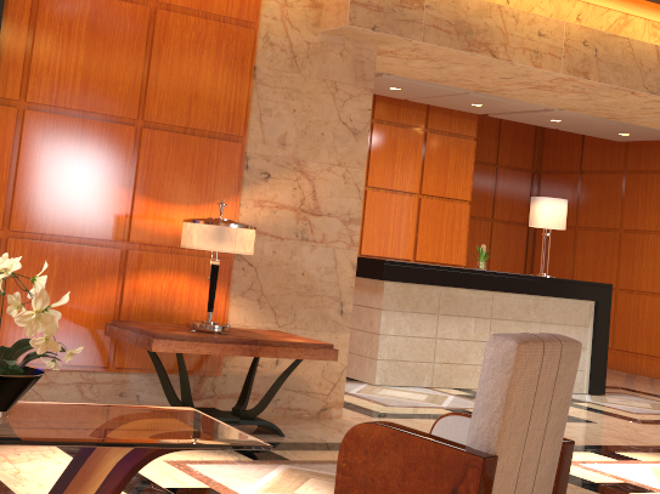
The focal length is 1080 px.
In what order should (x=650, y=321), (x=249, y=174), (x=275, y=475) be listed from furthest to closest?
1. (x=650, y=321)
2. (x=249, y=174)
3. (x=275, y=475)

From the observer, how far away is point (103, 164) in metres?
6.80

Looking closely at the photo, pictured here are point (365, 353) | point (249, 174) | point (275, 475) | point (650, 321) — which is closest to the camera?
point (275, 475)

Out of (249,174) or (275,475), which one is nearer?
(275,475)

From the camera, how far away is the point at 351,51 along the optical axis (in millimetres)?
7856

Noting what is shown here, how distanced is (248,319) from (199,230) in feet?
4.09

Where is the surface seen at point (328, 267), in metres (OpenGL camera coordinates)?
(-0.01, -0.14, -7.84)

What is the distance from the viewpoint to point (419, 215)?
518 inches

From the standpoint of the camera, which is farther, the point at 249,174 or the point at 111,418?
the point at 249,174

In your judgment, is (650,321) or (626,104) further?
(650,321)

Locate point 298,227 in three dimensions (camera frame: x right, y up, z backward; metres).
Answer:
(-0.23, 0.14, -7.68)

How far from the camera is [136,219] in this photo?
6945 millimetres

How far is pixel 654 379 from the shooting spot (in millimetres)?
14416

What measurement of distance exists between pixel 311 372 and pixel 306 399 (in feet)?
0.64

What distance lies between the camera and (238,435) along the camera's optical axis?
3924 millimetres

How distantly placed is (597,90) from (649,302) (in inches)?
241

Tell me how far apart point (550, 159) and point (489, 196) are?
43.8 inches

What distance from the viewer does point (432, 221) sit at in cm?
1325

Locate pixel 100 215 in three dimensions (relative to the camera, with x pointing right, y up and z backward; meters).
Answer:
(-1.47, 0.20, -6.81)

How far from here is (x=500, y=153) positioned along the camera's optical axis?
16.0 meters

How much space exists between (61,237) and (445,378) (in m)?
4.91

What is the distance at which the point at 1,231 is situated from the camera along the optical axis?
648 centimetres

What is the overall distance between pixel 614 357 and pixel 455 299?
5.23 m
